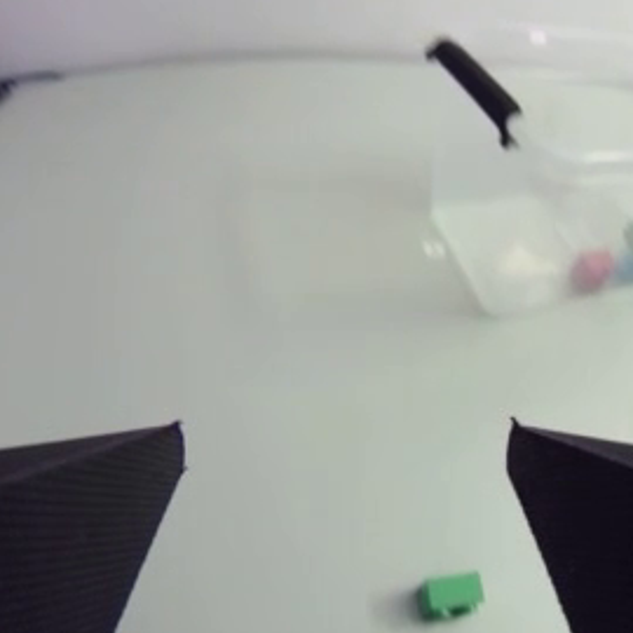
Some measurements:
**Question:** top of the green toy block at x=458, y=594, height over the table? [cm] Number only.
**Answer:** 3.2

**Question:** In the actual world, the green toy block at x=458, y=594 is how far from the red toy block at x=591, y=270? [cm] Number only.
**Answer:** 27.3

